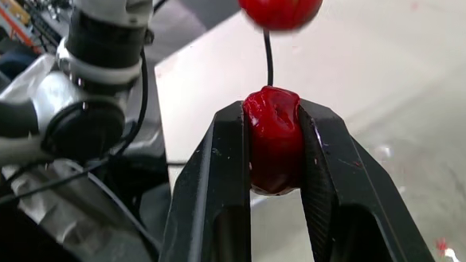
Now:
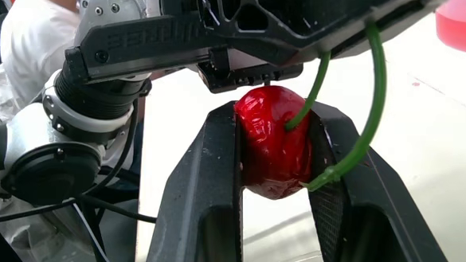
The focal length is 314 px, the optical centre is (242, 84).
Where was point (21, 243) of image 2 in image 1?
[72, 239]
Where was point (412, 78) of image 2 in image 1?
[410, 0]
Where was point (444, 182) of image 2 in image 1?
[450, 83]
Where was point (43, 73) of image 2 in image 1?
hidden
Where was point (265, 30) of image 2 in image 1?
moved
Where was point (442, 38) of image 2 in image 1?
out of view
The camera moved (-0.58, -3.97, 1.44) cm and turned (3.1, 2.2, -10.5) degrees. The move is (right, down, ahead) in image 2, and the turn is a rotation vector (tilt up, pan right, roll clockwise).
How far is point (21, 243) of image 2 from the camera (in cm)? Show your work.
In image 1: (72, 239)
Lens distortion: small
Corrected for the turn = (72, 239) rotated by (-3.1, -2.2, 10.5) degrees = (23, 228)
Disparity in y = 228 - 243 = -15 px
Pixels from centre = 228 - 84 = 144 px
Depth = (focal length * move down - pixels from centre * move ahead) / disparity = (314 * (-3.97) - 144 * 1.44) / (-15) = (-1246.58 - 207.36) / (-15) = -1453.94 / (-15) = 96.9 cm
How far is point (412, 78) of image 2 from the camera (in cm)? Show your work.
In image 1: (410, 0)
Lens distortion: small
Corrected for the turn = (410, 0) rotated by (-3.1, -2.2, 10.5) degrees = (404, 49)
Disparity in y = 49 - 78 = -29 px
Pixels from centre = 49 - 84 = -35 px
Depth = (focal length * move down - pixels from centre * move ahead) / disparity = (314 * (-3.97) - (-35) * 1.44) / (-29) = (-1246.58 - (-50.4)) / (-29) = -1196.18 / (-29) = 41.2 cm
